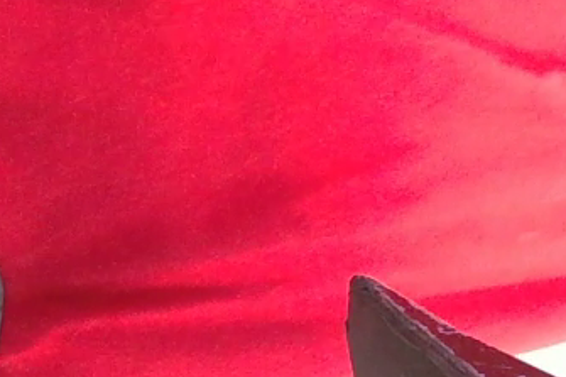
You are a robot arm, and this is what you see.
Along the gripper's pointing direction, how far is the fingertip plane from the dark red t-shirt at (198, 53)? 3.6 centimeters or so.
